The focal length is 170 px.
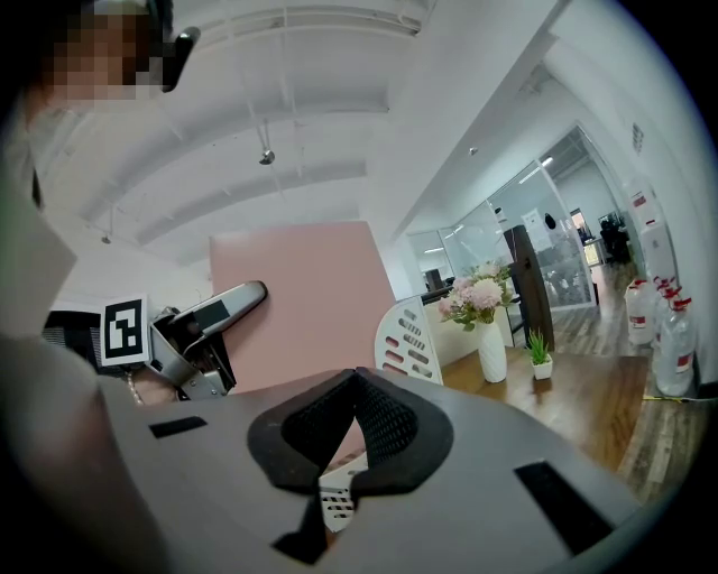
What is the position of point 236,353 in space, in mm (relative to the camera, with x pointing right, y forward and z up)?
(-131, 152, -74)

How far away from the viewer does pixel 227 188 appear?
2.370m

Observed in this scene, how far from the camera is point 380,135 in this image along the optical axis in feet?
6.986

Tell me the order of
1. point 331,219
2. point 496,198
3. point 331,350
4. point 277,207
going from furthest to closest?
1. point 331,219
2. point 277,207
3. point 496,198
4. point 331,350

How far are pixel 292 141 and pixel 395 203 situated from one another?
188.9 centimetres

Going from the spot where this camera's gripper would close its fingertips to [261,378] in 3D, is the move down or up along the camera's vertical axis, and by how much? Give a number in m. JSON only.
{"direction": "down", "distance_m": 0.047}

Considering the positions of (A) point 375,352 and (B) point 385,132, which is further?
(B) point 385,132

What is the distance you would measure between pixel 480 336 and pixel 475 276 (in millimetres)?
166

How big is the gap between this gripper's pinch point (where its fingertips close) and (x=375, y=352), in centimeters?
11.2

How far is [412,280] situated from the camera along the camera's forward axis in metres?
3.261

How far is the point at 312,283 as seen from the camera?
0.210 m

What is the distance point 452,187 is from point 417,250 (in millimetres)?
1524

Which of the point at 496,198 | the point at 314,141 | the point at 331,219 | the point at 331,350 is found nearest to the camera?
the point at 331,350

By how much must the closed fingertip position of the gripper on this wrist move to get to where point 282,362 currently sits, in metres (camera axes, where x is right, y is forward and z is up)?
(-0.077, 0.062, -0.033)

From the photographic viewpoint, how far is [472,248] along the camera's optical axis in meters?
3.411

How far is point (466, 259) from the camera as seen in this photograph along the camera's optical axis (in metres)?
3.692

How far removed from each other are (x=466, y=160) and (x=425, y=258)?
2154 millimetres

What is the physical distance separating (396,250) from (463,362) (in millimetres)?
2977

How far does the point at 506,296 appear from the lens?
34.5 centimetres

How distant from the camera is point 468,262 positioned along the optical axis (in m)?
3.672

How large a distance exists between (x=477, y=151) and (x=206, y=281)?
7613 millimetres

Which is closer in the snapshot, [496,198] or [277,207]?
[496,198]

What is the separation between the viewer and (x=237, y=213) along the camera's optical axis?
9.922ft

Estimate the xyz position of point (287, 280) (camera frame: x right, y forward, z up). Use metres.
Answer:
(-0.086, 0.199, 0.005)

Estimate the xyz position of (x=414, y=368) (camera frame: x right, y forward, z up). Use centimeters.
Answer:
(8.3, 22.7, -12.2)

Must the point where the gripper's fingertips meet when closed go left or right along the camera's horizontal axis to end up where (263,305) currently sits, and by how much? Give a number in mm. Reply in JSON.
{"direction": "left", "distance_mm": 102}

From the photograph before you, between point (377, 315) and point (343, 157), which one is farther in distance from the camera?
point (343, 157)
